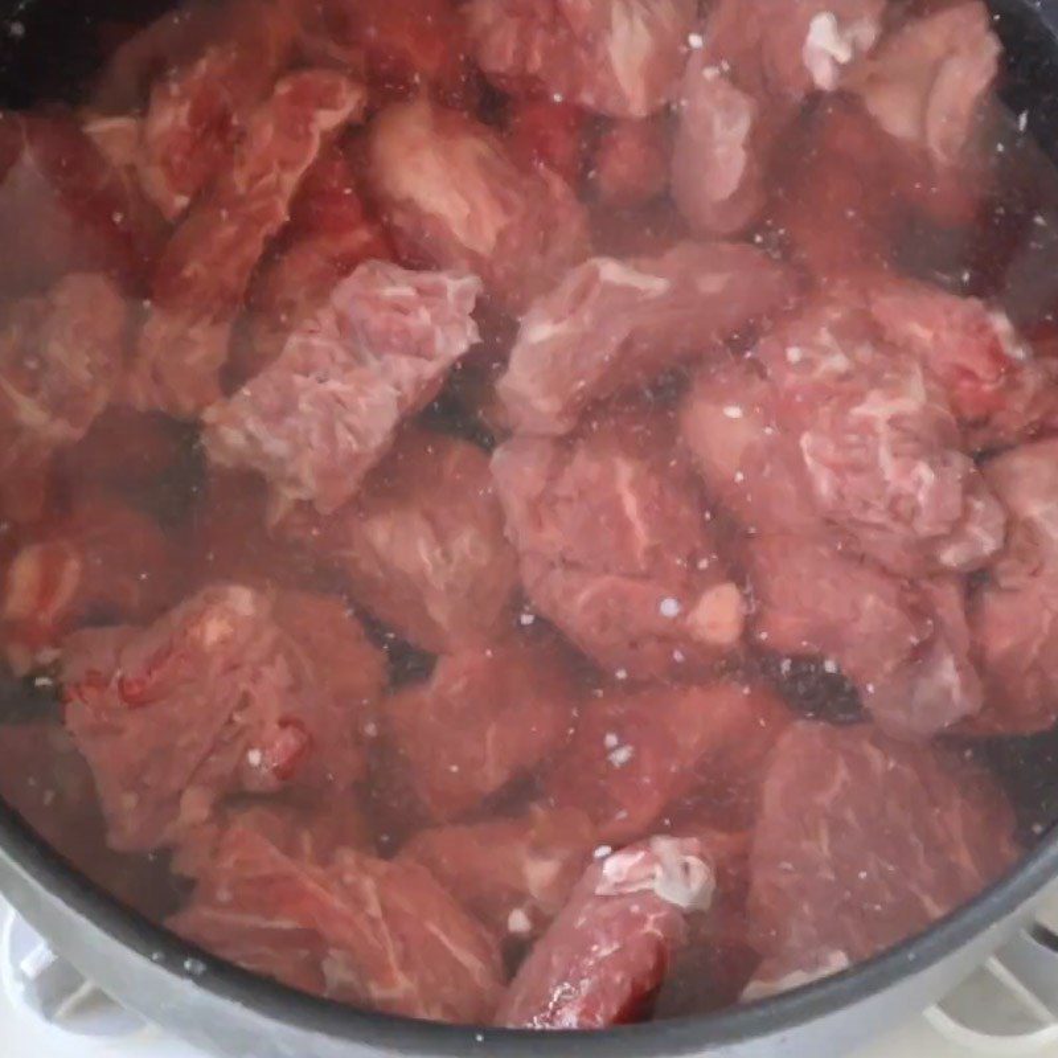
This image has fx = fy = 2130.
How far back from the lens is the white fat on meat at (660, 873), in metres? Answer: 0.416
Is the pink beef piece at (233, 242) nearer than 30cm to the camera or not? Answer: No.
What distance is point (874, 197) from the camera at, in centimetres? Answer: 49.2
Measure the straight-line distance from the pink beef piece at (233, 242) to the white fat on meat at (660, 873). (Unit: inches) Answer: 6.7
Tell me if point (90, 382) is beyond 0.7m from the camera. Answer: No.
